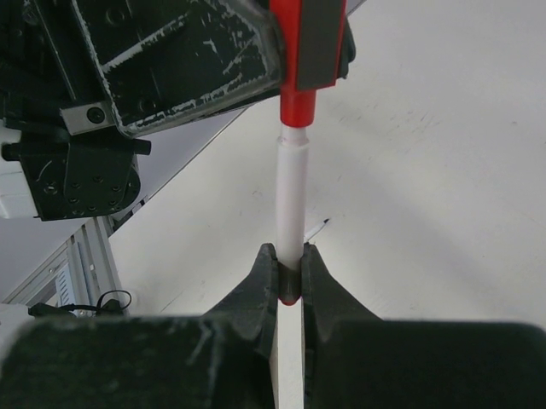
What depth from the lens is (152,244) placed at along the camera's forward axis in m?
0.577

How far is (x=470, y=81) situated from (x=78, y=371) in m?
0.488

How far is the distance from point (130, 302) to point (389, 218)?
1.251 ft

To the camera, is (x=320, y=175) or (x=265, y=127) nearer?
(x=320, y=175)

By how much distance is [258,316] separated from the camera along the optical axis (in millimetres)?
77

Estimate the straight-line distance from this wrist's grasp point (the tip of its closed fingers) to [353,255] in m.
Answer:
0.261

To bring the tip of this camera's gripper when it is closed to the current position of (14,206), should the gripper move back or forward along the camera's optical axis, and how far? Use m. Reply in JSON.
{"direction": "forward", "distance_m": 0.083}

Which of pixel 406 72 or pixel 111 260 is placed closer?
pixel 406 72

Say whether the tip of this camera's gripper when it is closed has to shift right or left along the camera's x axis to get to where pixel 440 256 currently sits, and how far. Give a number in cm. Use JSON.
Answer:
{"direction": "right", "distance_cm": 15.5}

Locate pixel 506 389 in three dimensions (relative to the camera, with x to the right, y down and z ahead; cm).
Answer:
(2.0, 1.6, 3.0)

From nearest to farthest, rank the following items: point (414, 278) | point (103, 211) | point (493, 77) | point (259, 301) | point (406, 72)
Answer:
point (259, 301)
point (103, 211)
point (414, 278)
point (493, 77)
point (406, 72)

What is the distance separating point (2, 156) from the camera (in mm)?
218

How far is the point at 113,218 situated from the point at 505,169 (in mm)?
634

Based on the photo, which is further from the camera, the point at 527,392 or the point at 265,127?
the point at 265,127

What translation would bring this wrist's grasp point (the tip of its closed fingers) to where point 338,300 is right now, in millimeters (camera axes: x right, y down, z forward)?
(8, 4, -61)

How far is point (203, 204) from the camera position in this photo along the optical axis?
55.9 centimetres

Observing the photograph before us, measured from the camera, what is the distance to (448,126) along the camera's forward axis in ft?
1.338

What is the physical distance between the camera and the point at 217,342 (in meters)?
0.034

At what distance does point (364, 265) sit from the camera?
383 mm

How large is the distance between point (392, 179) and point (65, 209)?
1.053 ft

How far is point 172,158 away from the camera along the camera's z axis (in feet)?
2.300

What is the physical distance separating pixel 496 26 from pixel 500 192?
23.6cm

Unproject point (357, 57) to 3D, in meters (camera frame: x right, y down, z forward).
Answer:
(0.125, -0.218, 0.538)

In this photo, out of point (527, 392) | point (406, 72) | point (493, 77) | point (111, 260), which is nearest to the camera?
point (527, 392)

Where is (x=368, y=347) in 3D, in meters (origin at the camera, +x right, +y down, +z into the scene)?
(0.009, 0.013, 0.033)

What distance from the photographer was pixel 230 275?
18.46 inches

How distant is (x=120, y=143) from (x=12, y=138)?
0.062 m
